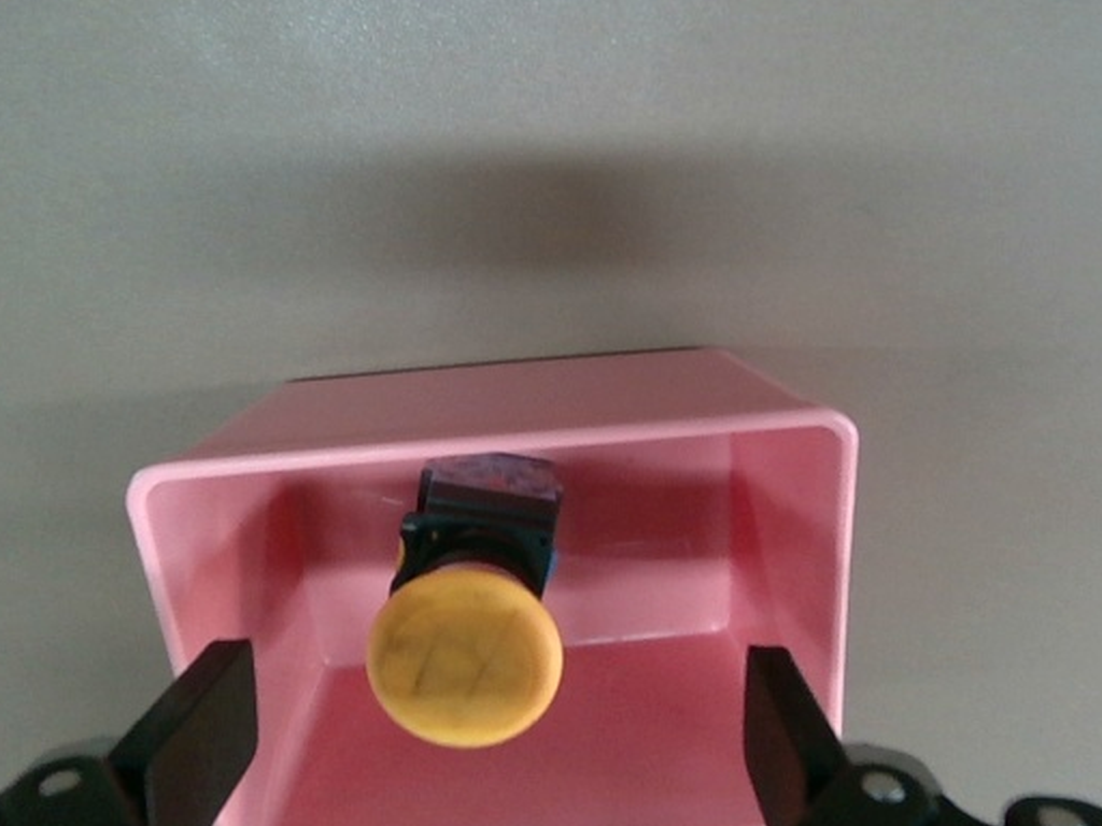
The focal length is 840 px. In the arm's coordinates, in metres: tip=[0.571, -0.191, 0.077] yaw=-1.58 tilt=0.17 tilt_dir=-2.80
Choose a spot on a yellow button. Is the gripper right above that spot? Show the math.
Yellow button: at (463, 650)
Going straight down, the gripper lands at: (508, 665)
Gap right in the image ≈ -0.009 m
Gap up in the image ≈ 0.004 m
Image right, in the arm's axes = (cos(yaw), sin(yaw)) = (cos(-1.58), sin(-1.58)) = (-0.009, -1.000)
Image up, in the arm's axes = (-sin(yaw), cos(yaw)) = (1.000, -0.009)
Move = gap right × image right + gap up × image up = -0.009 × (-0.009, -1.000) + 0.004 × (1.000, -0.009) = (0.004, 0.009) m
New position = tip + move = (0.571, -0.191) + (0.004, 0.009) = (0.575, -0.182) m
Distance to move = √(0.004² + 0.009²) = 0.010 m
Lined up (within 0.02 m)? 0.010 < 0.02, so yes
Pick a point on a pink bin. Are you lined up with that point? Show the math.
Pink bin: at (702, 530)
Going straight down, the gripper lands at: (508, 665)
Gap right in the image ≈ 0.059 m
Gap up in the image ≈ -0.016 m, ignoring height (the point only appears above the landing spot because of the viewpoint)
Image right, in the arm's axes = (cos(yaw), sin(yaw)) = (cos(-1.58), sin(-1.58)) = (-0.009, -1.000)
Image up, in the arm's axes = (-sin(yaw), cos(yaw)) = (1.000, -0.009)
Move = gap right × image right + gap up × image up = 0.059 × (-0.009, -1.000) + (-0.016) × (1.000, -0.009) = (-0.017, -0.059) m
New position = tip + move = (0.571, -0.191) + (-0.017, -0.059) = (0.554, -0.250) m
Distance to move = √((-0.017)² + (-0.059)²) = 0.061 m
Lined up (within 0.02 m)? 0.061 ≥ 0.02, so no
